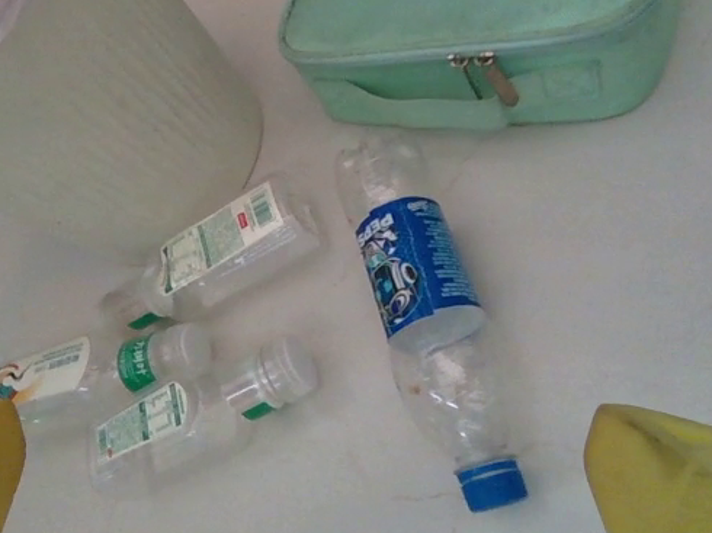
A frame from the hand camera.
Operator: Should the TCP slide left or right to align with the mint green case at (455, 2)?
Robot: right
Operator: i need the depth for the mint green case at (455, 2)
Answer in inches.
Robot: 14.1 inches
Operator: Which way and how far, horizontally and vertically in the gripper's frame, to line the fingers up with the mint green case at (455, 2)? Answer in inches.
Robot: 3.8 inches to the right, then 1.5 inches up
